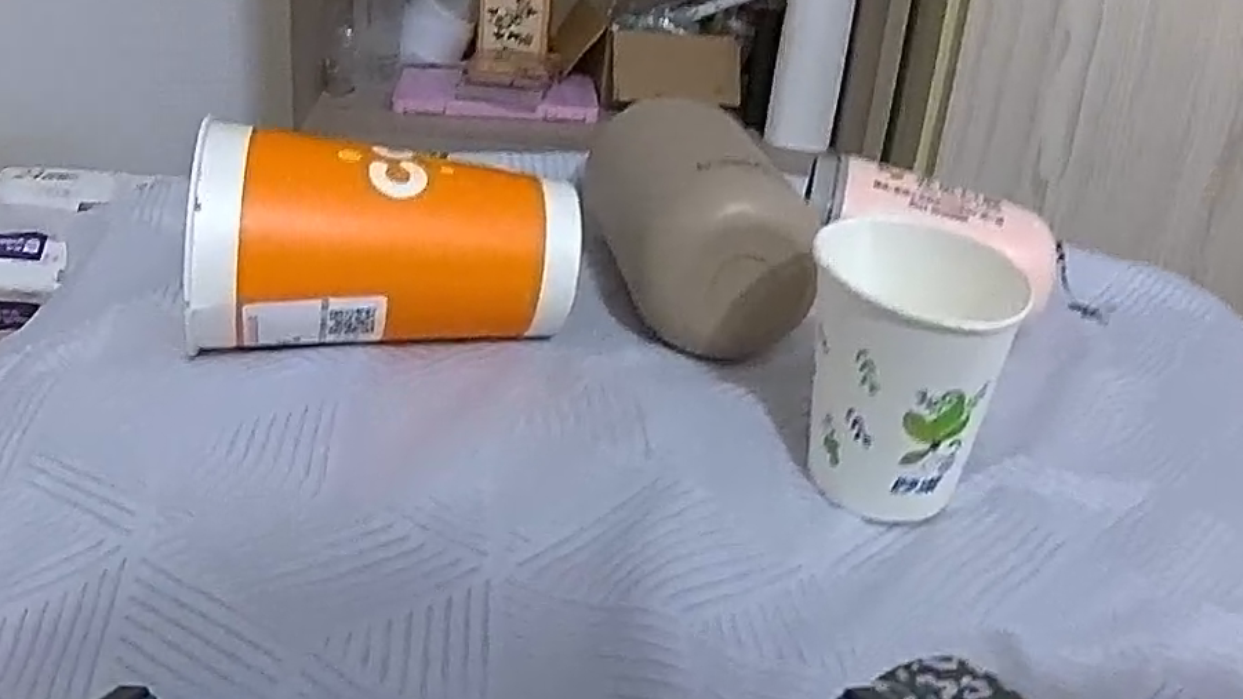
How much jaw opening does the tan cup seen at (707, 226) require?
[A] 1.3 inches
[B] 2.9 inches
[B]

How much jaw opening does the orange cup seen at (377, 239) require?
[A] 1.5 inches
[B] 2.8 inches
[B]

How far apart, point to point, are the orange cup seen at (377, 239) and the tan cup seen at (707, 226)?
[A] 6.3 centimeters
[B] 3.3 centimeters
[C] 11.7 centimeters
[C]

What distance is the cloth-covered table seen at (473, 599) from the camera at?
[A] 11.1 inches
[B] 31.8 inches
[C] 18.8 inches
[A]

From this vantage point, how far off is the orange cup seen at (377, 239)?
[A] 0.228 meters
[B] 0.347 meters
[B]

